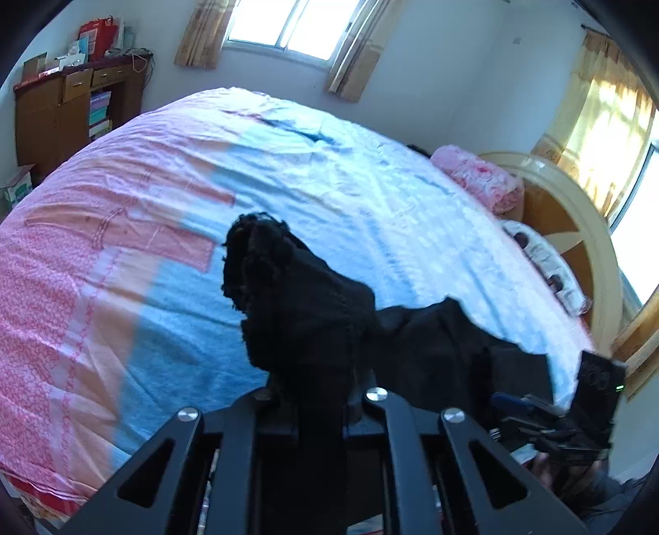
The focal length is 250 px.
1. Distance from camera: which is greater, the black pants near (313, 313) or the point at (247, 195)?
The point at (247, 195)
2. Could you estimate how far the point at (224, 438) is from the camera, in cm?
5.5 cm
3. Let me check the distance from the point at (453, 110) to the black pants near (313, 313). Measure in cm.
275.5 cm
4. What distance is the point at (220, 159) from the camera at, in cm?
35.3 cm
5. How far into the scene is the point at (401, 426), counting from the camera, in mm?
62 mm
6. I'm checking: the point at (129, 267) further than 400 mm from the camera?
No
